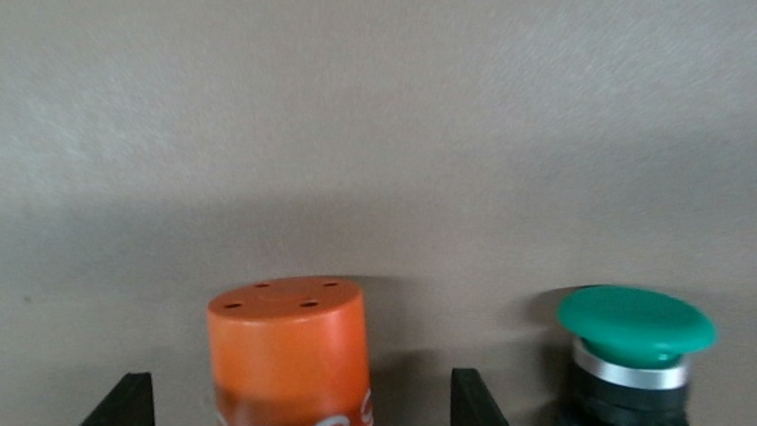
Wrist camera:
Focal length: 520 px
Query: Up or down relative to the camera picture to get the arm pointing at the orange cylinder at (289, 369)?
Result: up
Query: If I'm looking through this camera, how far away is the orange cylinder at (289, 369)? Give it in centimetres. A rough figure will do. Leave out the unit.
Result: 13
